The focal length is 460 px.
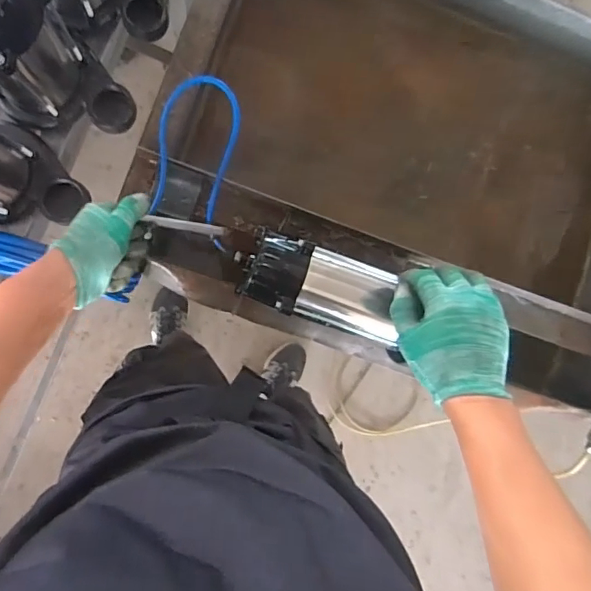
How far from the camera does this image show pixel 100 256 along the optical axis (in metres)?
0.44

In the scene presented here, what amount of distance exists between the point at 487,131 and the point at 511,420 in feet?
1.95

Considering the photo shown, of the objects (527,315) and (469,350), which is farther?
(527,315)

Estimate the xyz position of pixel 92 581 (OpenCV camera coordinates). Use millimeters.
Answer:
(-93, 126, 215)

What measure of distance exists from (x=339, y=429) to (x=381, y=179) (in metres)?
0.85

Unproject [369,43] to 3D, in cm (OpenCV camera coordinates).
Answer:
(11.8, -42.4, 74.0)

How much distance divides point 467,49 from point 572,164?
0.30 m

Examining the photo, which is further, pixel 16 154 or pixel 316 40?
pixel 316 40

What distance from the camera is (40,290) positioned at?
398 millimetres

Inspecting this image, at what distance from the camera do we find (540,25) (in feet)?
2.35

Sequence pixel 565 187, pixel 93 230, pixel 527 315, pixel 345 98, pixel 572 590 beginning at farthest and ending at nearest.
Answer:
pixel 565 187 > pixel 345 98 > pixel 527 315 > pixel 93 230 > pixel 572 590

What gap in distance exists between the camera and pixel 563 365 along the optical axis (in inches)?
31.12

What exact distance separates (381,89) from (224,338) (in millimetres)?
872

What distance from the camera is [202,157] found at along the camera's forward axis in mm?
695

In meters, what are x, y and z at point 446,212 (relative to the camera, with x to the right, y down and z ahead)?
(0.249, -0.148, 0.796)

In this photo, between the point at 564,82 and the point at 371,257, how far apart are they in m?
0.49

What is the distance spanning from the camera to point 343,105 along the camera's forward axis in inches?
30.91

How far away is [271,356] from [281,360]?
3.2 centimetres

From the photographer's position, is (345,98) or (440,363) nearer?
(440,363)

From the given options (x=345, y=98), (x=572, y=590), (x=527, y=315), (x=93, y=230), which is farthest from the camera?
(x=345, y=98)

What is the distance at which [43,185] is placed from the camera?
51.8cm

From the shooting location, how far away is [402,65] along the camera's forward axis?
2.432 ft

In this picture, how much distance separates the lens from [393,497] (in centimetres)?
152.3
